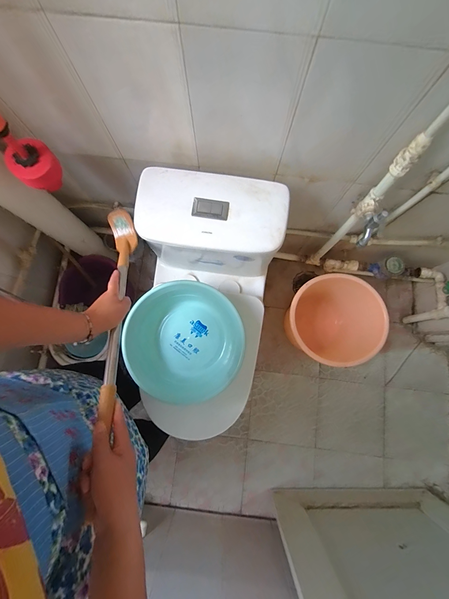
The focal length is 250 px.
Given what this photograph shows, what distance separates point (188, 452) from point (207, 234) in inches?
37.65

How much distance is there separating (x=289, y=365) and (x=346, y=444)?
40.9cm

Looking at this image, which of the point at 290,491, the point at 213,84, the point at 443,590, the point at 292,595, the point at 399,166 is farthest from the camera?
the point at 290,491

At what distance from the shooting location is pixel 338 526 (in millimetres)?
875

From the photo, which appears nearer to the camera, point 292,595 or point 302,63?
point 302,63

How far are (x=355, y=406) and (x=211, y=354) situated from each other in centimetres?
77.4

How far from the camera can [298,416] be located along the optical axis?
112.1cm

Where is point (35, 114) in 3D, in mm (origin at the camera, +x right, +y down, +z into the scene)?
(-412, -403, 554)

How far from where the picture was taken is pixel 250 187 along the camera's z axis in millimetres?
612

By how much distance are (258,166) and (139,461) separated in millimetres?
758

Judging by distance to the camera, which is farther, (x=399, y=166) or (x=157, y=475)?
(x=157, y=475)

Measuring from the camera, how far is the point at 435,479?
1066 millimetres

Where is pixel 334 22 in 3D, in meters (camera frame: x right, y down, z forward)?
(0.150, -0.375, 0.345)

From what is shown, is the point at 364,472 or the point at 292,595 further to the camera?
the point at 364,472

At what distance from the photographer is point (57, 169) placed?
1.863ft

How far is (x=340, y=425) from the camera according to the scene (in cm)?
111.5

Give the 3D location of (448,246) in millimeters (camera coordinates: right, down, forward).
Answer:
(752, -177, 853)

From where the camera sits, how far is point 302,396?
113.1 centimetres

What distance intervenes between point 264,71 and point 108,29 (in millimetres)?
247

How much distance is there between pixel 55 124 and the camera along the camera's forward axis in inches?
22.78

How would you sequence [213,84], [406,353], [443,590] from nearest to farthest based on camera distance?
[213,84]
[443,590]
[406,353]

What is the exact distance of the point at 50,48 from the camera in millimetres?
433

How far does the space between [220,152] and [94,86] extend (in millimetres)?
277
